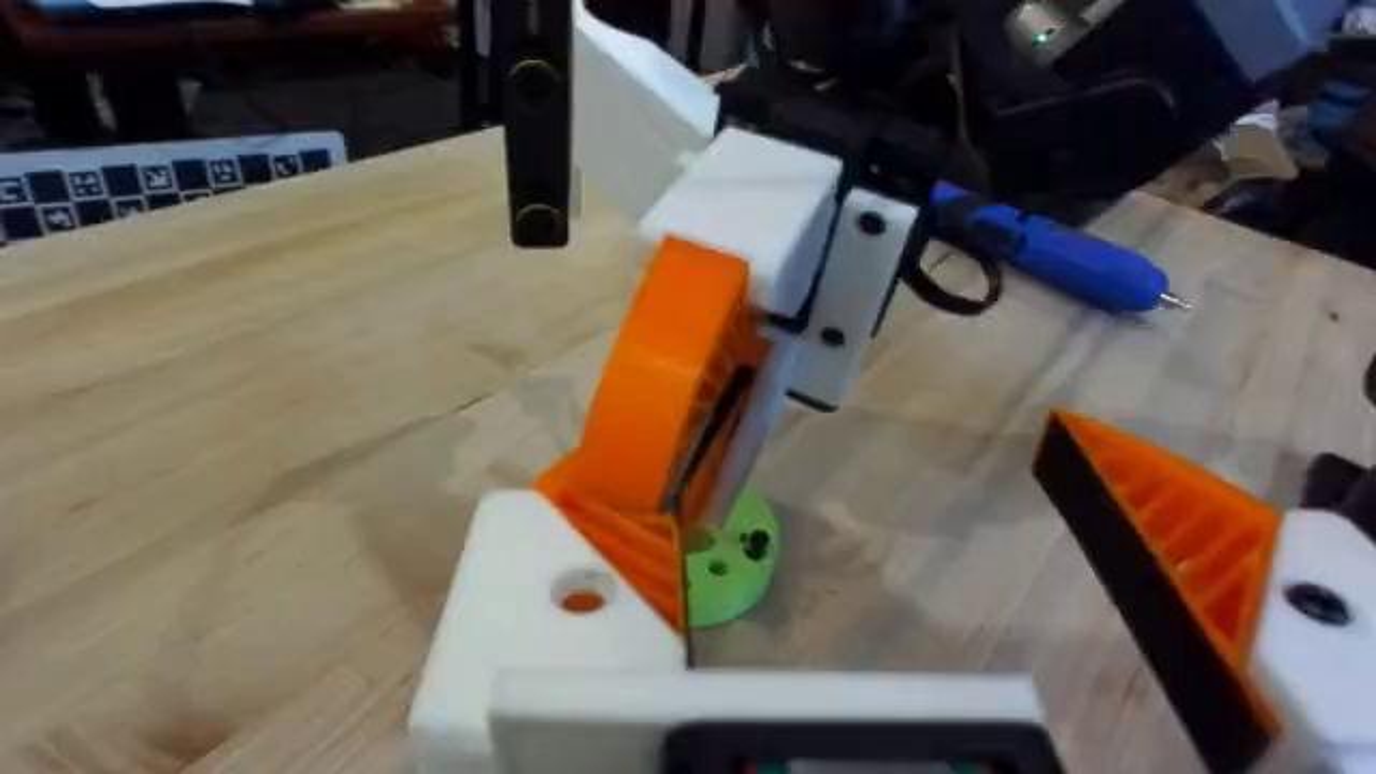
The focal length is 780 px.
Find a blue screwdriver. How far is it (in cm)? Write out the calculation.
Position in the image: (1082, 265)
Edges: (1049, 283), (1069, 228)
Size in pixels = √((1069 - 1049)² + (283 - 228)²) = 59 px
Actual size ≈ 4.5 cm
Depth = focal length × actual size / size in pixels = 780 × 4.5 / 59 = 59.5 cm
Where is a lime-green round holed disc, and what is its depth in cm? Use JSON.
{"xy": [727, 570], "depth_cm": 33.9}
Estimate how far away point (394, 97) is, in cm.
314.6
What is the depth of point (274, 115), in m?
2.876
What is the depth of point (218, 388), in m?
0.419
